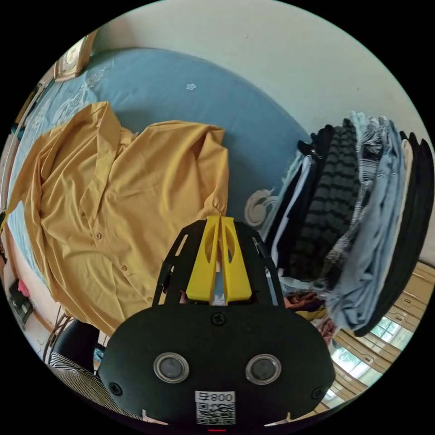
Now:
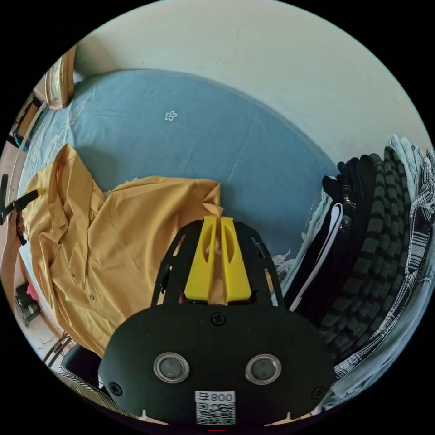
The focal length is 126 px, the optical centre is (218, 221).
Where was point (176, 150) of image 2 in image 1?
[196, 109]
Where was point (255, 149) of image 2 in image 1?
[249, 116]
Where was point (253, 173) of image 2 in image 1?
[247, 130]
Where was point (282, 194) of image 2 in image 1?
[267, 147]
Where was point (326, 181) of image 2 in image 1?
[300, 144]
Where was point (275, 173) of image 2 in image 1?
[262, 133]
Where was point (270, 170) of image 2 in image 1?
[259, 130]
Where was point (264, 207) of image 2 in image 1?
[254, 153]
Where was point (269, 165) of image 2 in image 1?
[258, 127]
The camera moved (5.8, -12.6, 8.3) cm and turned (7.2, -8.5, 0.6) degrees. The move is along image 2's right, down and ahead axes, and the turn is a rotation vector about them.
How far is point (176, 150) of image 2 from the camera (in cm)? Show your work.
Same point in image 1: (196, 109)
Lens distortion: too large to triangulate
Depth ~ 21.4 cm
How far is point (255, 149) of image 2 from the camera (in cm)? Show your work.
Same point in image 1: (249, 116)
Lens distortion: too large to triangulate
Depth ~ 23.0 cm
